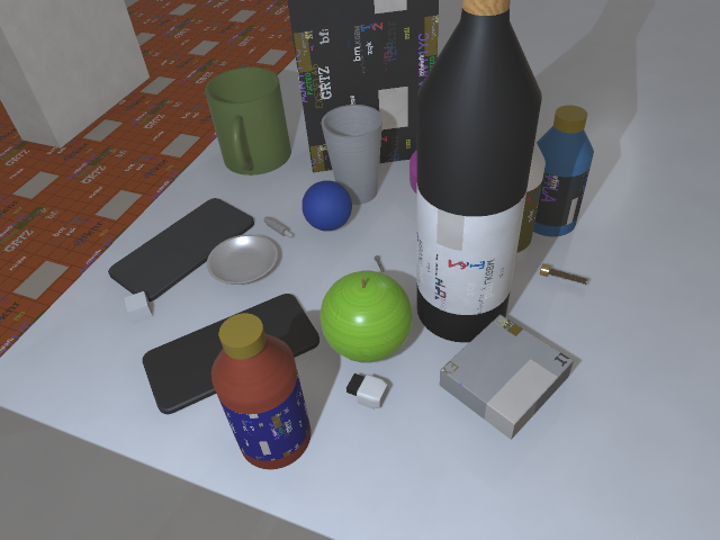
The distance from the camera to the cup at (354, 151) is 25.9 in.
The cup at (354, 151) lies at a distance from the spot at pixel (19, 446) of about 16.8 in.
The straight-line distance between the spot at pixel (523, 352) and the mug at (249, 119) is 16.6 in.
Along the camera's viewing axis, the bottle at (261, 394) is 16.5 in out.
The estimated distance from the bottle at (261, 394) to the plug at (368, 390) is 4.9 in.
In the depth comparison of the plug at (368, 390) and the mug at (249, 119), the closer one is the plug.
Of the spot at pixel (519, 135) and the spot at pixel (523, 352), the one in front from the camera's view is the spot at pixel (519, 135).
